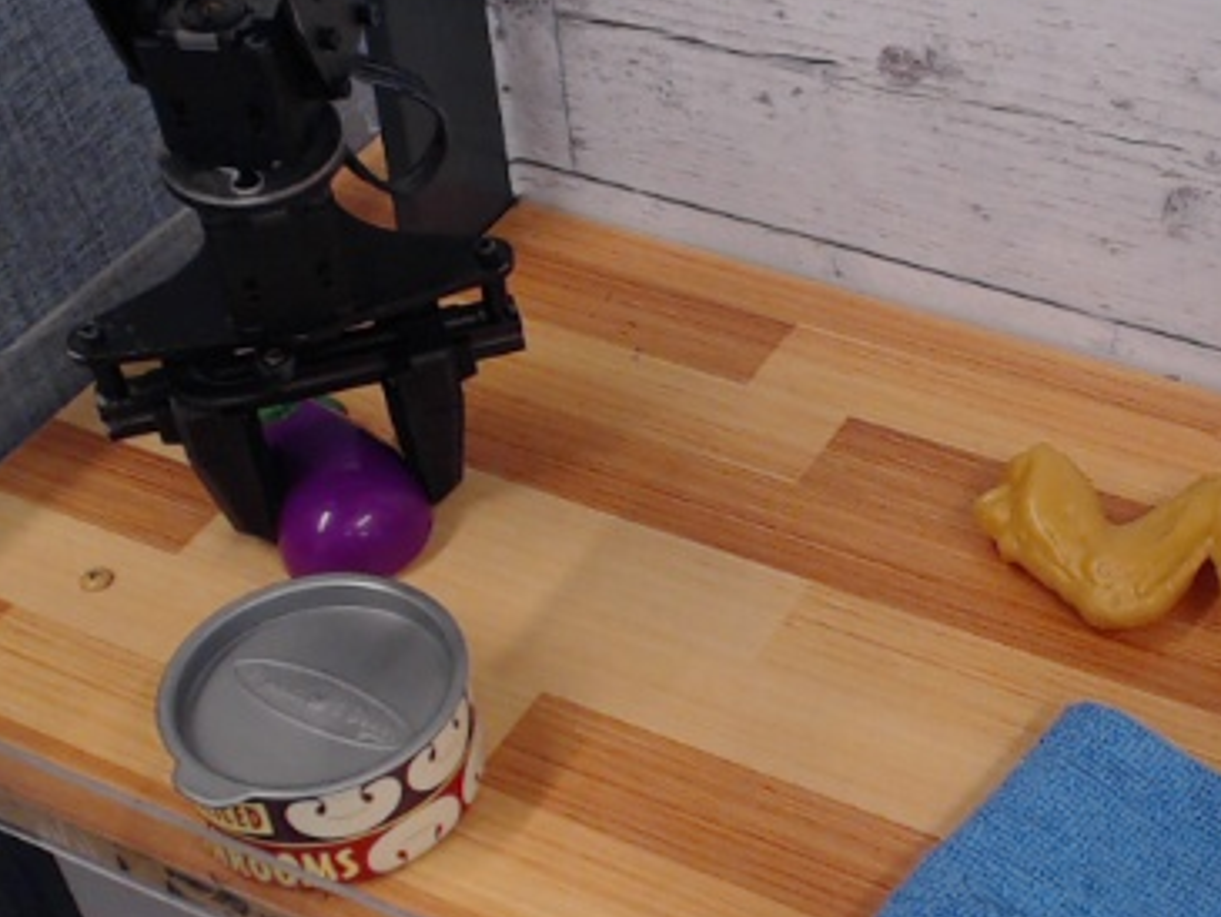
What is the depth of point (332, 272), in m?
0.458
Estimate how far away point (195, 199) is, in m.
0.428
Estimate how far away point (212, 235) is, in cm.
44.1
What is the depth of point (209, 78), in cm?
41.2
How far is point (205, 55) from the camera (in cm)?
40.8
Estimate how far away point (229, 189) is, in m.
0.429
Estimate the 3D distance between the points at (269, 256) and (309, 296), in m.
0.015
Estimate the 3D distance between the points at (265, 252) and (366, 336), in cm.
4.7
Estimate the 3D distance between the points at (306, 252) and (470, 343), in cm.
5.4
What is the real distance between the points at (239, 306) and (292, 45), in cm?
6.5
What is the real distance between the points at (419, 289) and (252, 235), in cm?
4.4
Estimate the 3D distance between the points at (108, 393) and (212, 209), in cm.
6.9
